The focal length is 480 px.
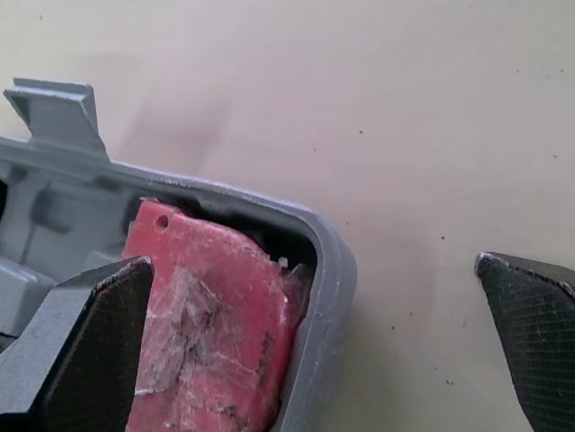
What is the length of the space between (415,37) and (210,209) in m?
0.064

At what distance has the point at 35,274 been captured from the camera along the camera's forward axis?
6.16 inches

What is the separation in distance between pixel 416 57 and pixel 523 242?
50 millimetres

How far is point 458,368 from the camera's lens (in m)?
0.093

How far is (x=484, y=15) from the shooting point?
4.32 inches

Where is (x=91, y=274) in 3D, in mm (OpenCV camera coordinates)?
(-34, 10, 81)

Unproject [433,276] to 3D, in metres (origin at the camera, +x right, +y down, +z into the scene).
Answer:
(0.030, 0.013, 0.099)

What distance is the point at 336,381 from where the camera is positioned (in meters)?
0.103

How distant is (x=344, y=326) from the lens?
0.336 feet

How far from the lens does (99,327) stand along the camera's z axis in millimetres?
70

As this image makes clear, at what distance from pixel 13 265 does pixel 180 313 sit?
8.9cm

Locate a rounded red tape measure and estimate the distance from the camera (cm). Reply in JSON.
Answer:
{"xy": [207, 343], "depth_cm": 10.1}

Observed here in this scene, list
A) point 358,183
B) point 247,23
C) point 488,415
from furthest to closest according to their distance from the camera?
point 247,23 → point 358,183 → point 488,415

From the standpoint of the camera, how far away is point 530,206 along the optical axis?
0.096m

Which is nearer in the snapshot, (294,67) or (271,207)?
(271,207)

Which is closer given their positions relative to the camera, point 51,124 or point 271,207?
point 271,207

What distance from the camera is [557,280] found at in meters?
0.076

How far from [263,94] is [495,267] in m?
0.075
